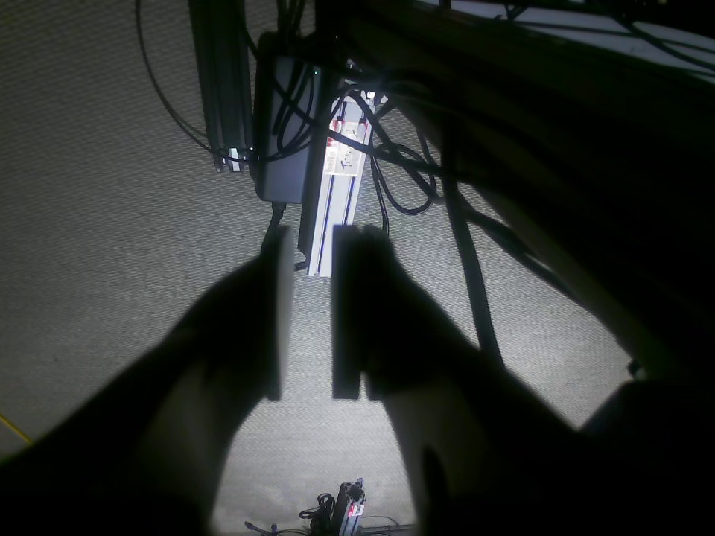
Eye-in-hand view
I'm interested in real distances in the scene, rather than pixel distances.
| the spot at pixel column 303, row 487 to the spot at pixel column 33, row 366 dist | 807 mm |
| the spot at pixel column 18, row 220 vs the spot at pixel column 160, row 310 nearer | The spot at pixel column 18, row 220 |
| the spot at pixel column 68, row 254 depth value | 664 mm |
